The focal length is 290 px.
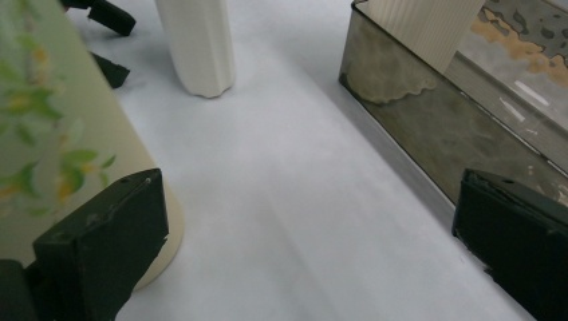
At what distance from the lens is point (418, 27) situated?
207mm

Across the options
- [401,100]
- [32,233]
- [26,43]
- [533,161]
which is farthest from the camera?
[401,100]

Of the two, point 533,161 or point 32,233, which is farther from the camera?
point 533,161

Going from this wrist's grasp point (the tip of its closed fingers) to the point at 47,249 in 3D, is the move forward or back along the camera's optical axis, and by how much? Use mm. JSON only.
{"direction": "back", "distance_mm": 59}

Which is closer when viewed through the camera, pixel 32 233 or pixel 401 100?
pixel 32 233

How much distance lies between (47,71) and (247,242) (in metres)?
0.150

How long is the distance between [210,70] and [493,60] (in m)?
0.281

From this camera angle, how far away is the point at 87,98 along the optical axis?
0.094 meters

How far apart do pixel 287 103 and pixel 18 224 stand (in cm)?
21.2

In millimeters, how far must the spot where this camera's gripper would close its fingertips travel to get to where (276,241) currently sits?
100

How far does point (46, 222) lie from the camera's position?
0.098 metres

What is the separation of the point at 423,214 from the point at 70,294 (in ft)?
0.696

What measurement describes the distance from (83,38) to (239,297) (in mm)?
327

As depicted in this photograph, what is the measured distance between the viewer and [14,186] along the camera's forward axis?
82 mm

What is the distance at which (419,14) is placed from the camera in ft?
0.645

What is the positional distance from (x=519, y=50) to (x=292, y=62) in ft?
0.701

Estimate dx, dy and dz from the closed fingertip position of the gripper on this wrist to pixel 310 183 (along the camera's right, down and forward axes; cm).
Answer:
(1.2, 1.2, 11.2)

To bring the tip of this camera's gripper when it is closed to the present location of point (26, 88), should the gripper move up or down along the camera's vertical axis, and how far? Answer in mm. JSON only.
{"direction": "up", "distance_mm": 25}

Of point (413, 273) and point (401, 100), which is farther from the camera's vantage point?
point (401, 100)

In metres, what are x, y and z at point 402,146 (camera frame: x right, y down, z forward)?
(0.098, -0.011, 0.241)

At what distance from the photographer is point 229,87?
0.914 ft

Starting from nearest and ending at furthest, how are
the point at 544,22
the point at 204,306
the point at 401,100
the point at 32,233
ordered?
1. the point at 32,233
2. the point at 204,306
3. the point at 401,100
4. the point at 544,22

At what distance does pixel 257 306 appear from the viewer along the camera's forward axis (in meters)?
0.176

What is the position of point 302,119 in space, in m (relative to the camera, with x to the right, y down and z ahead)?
(0.017, -0.036, 0.260)

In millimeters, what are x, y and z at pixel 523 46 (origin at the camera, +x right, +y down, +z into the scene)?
(221, -105, 266)

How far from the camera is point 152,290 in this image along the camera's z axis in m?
0.180

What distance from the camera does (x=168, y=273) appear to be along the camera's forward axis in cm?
18.6
